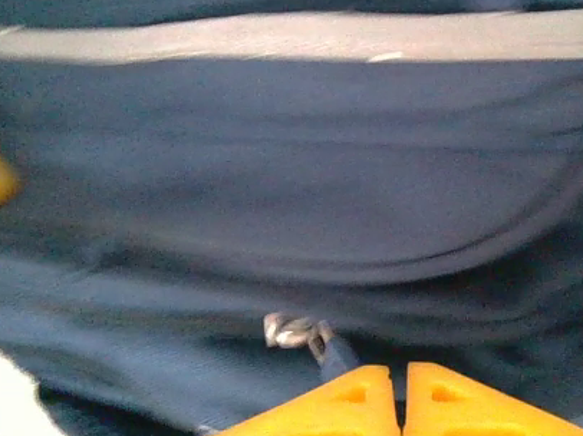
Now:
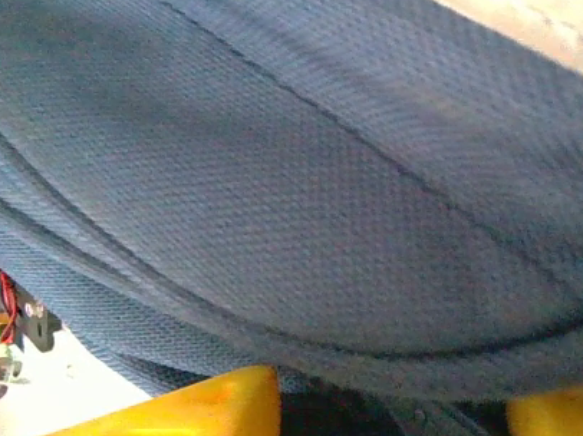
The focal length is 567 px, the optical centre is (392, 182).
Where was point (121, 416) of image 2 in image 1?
on the gripper
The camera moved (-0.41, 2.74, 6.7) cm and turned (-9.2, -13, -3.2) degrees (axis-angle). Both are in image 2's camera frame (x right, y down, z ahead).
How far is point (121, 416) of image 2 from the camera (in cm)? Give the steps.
Same point in image 1: it moves with the camera, so can't triangulate
Depth ≈ 7.2 cm
